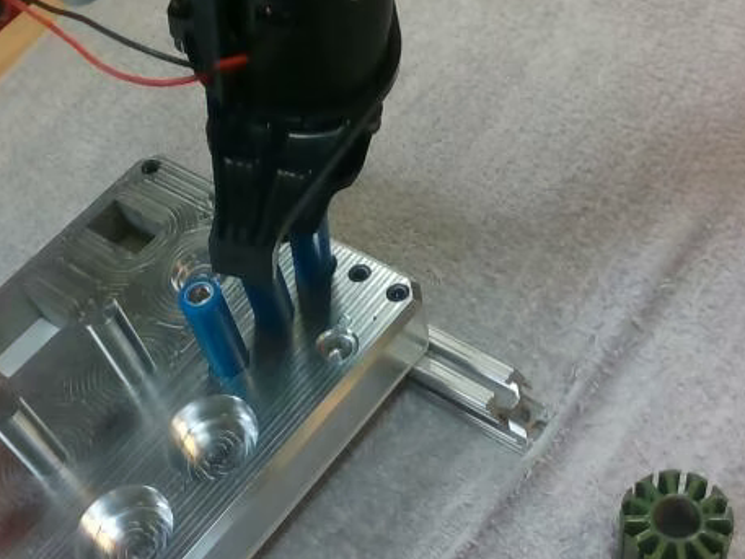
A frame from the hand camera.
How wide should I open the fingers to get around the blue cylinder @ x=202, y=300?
0.016 meters
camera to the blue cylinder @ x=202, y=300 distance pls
0.392 meters
